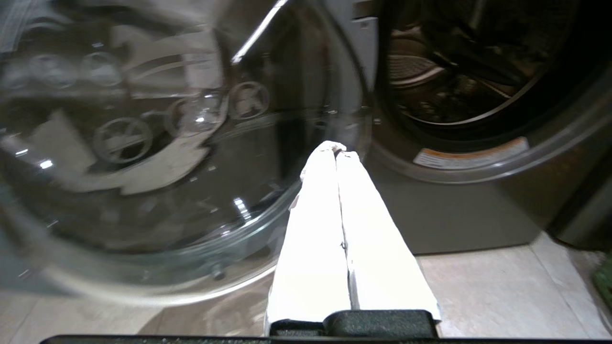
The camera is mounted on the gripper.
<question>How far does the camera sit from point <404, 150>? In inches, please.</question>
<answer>~25.8 inches</answer>
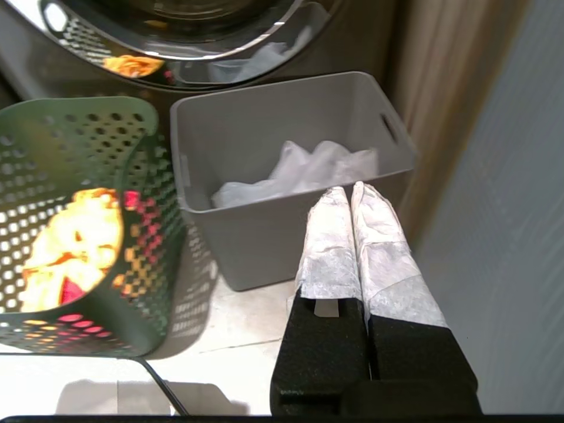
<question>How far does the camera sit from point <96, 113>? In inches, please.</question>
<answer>~27.4 inches</answer>
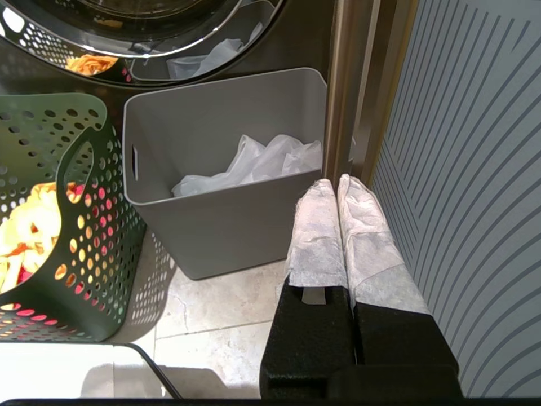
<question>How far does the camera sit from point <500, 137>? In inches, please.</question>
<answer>~7.7 inches</answer>
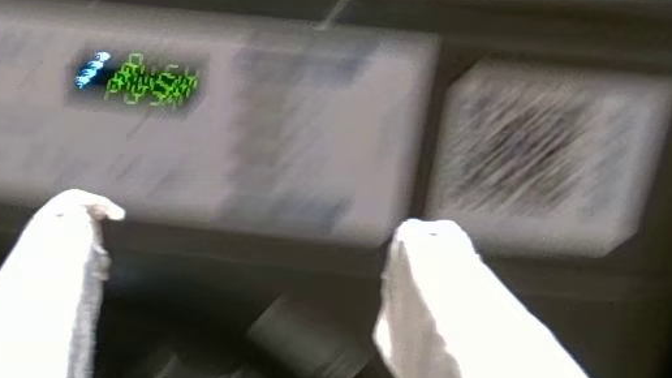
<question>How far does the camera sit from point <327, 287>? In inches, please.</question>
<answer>~19.1 inches</answer>
